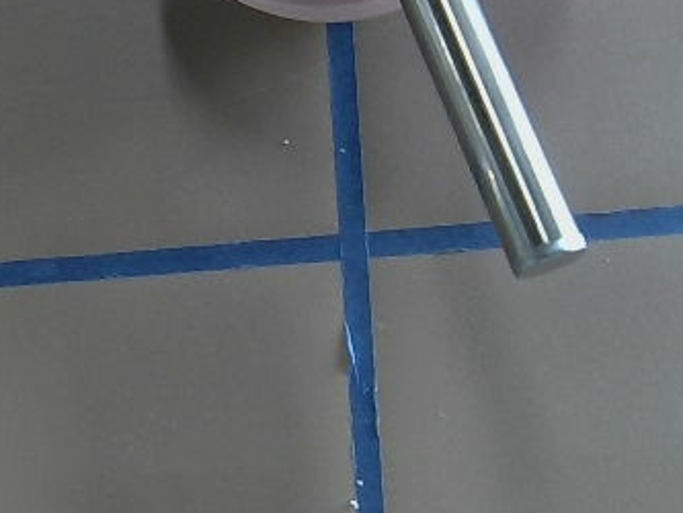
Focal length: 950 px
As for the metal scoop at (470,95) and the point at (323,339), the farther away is the point at (323,339).
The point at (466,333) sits 35 cm from the camera.
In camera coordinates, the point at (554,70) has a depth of 36 cm.
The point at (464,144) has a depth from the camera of 25 cm.
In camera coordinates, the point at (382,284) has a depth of 35 cm.
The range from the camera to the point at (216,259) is 36 cm.
